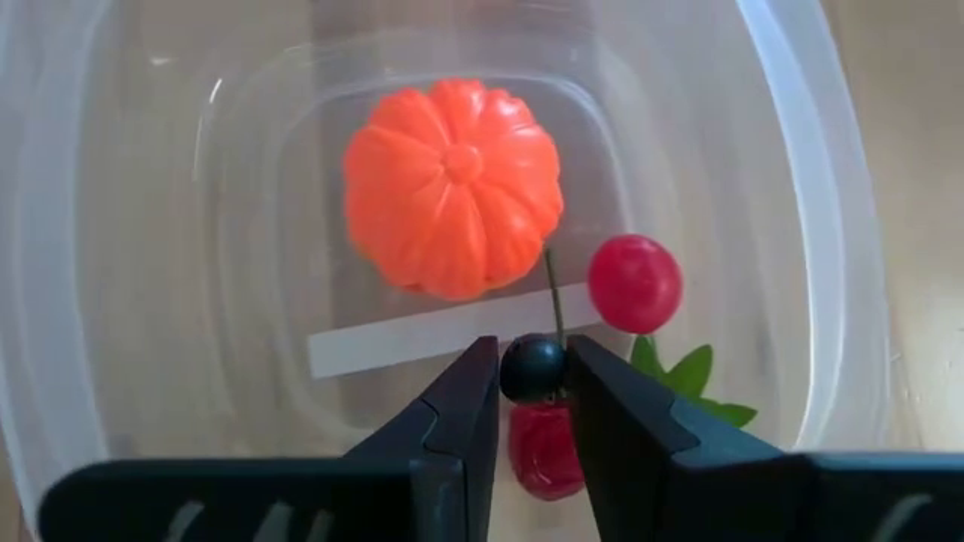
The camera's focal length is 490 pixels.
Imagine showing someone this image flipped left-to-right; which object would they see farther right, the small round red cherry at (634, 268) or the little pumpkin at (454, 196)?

the little pumpkin

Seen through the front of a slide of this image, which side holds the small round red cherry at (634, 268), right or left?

right

